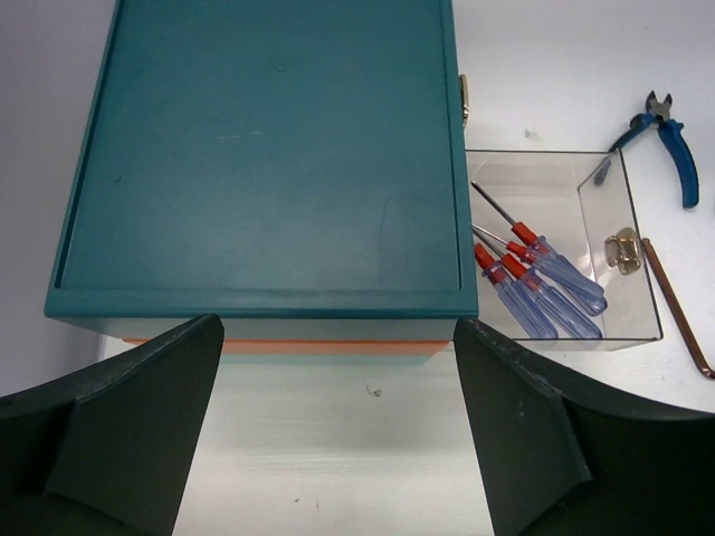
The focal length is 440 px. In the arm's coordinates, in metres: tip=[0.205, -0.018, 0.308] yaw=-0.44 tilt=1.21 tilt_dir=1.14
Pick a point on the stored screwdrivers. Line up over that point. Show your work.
Stored screwdrivers: pixel (536, 285)
Where the gripper would land: (351, 389)
Gap right in the picture ≈ 0.156 m
Gap up in the picture ≈ 0.078 m
Picture right, in the arm's axes = (cos(yaw), sin(yaw)) = (cos(-0.44), sin(-0.44)) = (0.905, -0.426)
Picture up, in the arm's axes = (-sin(yaw), cos(yaw)) = (0.426, 0.905)
Move = gap right × picture right + gap up × picture up = 0.156 × (0.905, -0.426) + 0.078 × (0.426, 0.905) = (0.174, 0.004) m
Target = tip + move = (0.205, -0.018) + (0.174, 0.004) = (0.379, -0.014) m
Length of the move = √(0.174² + 0.004²) = 0.174 m
Lined up before the move (within 0.02 m)? 0.174 ≥ 0.02, so no
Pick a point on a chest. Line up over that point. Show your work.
Chest: pixel (257, 145)
Where the gripper would land: (351, 389)
Gap right in the picture ≈ -0.051 m
Gap up in the picture ≈ 0.120 m
Picture right, in the arm's axes = (cos(yaw), sin(yaw)) = (cos(-0.44), sin(-0.44)) = (0.905, -0.426)
Picture up, in the arm's axes = (-sin(yaw), cos(yaw)) = (0.426, 0.905)
Move = gap right × picture right + gap up × picture up = -0.051 × (0.905, -0.426) + 0.120 × (0.426, 0.905) = (0.005, 0.130) m
Target = tip + move = (0.205, -0.018) + (0.005, 0.130) = (0.210, 0.112) m
Length of the move = √(0.005² + 0.130²) = 0.130 m
Lined up before the move (within 0.02 m)? 0.130 ≥ 0.02, so no
